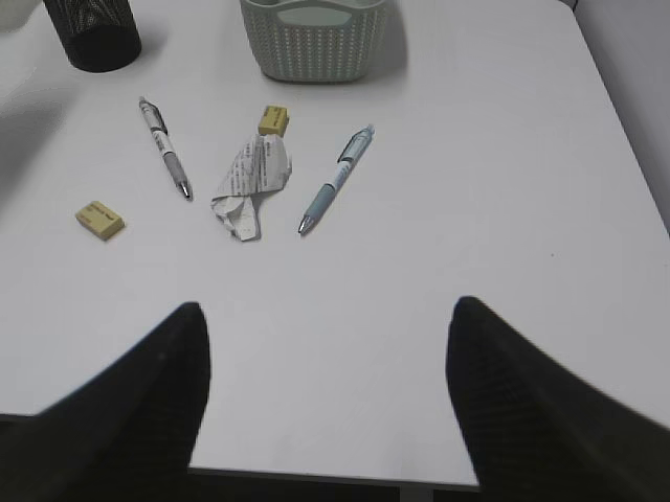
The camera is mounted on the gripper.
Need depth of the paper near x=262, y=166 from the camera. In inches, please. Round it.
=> 17
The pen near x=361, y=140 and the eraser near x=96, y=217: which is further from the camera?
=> pen
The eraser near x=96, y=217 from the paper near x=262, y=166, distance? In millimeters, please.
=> 136
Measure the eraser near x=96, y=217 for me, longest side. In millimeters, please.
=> 34
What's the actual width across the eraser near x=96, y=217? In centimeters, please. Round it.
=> 2
